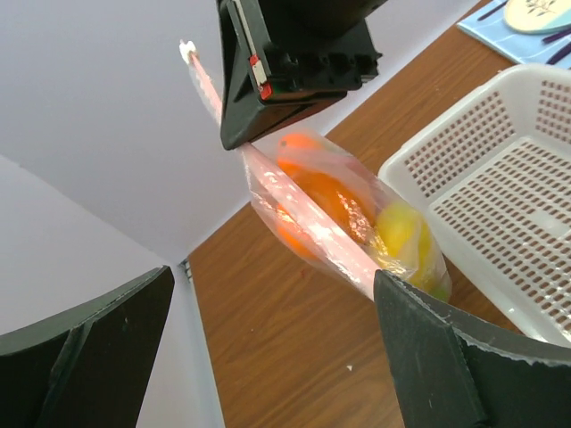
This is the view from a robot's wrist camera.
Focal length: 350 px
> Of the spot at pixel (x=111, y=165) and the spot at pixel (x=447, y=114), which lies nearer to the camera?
spot at pixel (x=447, y=114)
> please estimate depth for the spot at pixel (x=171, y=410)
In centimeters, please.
53.3
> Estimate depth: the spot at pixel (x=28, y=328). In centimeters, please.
8.0
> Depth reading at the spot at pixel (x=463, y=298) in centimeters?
45.0
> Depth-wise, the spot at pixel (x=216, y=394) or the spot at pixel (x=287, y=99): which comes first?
spot at pixel (x=287, y=99)
